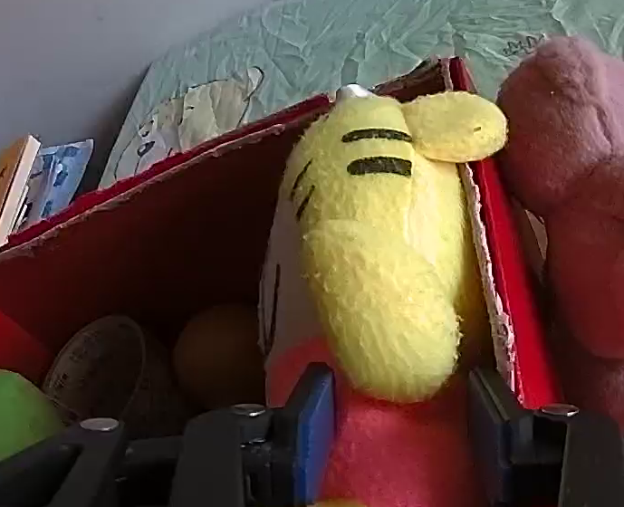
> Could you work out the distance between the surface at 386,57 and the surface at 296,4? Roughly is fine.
My estimate is 18 cm.
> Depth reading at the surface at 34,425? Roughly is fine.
I'd say 27 cm.
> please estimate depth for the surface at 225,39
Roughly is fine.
Depth: 65 cm.
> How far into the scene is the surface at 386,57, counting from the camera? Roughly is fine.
Maybe 49 cm.
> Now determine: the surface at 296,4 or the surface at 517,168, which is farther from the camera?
It's the surface at 296,4.
